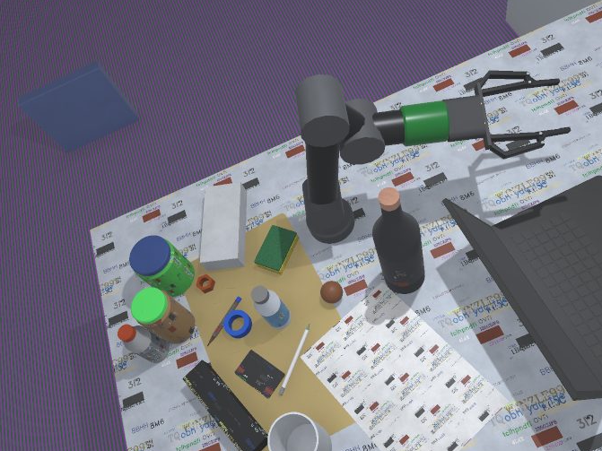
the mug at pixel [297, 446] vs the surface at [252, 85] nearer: The mug at pixel [297, 446].
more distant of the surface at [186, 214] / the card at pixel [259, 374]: The surface at [186, 214].
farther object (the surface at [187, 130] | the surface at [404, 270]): The surface at [187, 130].
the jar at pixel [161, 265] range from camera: 1051 millimeters.
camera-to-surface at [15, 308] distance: 2051 millimeters.
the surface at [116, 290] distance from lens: 1197 millimeters.
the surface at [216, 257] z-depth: 1123 millimeters.
